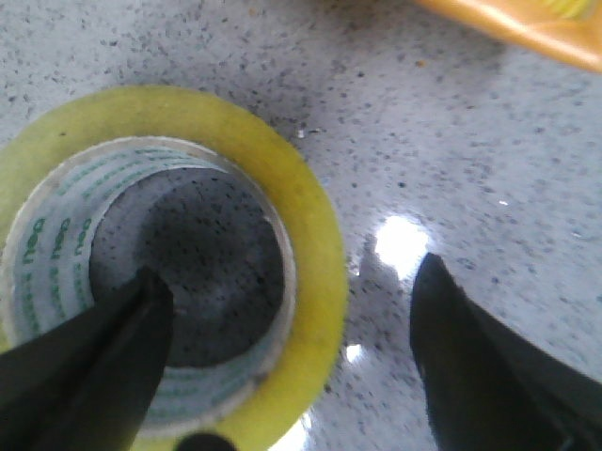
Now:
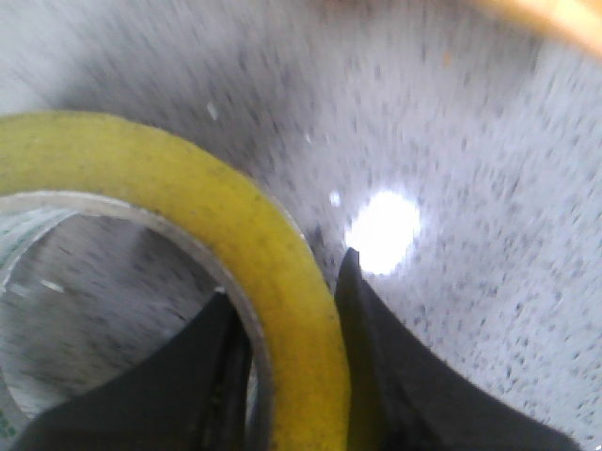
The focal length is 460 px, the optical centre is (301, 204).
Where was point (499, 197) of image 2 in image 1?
[472, 182]
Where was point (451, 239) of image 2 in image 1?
[431, 219]
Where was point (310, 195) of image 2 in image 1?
hidden
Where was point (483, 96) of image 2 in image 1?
[455, 93]
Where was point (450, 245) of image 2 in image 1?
[429, 225]
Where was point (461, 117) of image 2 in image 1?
[435, 112]
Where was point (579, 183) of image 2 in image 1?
[544, 168]
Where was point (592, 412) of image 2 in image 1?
hidden
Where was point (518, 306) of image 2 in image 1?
[494, 281]
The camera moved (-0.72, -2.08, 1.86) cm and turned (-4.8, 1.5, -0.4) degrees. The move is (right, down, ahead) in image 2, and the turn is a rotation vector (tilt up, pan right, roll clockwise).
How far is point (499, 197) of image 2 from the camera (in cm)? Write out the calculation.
In image 1: (472, 182)
Lens distortion: small
Without the rotation = (472, 182) rotated by (4.8, -1.5, 0.4) degrees = (460, 145)
Shift in y = 145 - 197 = -52 px
Pixels from centre = 145 - 204 = -59 px
Depth = (focal length × move down - pixels from centre × move ahead) / shift = (460 × (-2.08) - (-59) × 1.86) / (-52) = (-956.8 - (-109.74)) / (-52) = -847.06 / (-52) = 16.3 cm
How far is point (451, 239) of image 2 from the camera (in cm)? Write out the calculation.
In image 1: (431, 219)
Lens distortion: small
Without the rotation = (431, 219) rotated by (4.8, -1.5, 0.4) degrees = (418, 181)
Shift in y = 181 - 239 = -58 px
Pixels from centre = 181 - 204 = -23 px
Depth = (focal length × move down - pixels from centre × move ahead) / shift = (460 × (-2.08) - (-23) × 1.86) / (-58) = (-956.8 - (-42.78)) / (-58) = -914.02 / (-58) = 15.8 cm
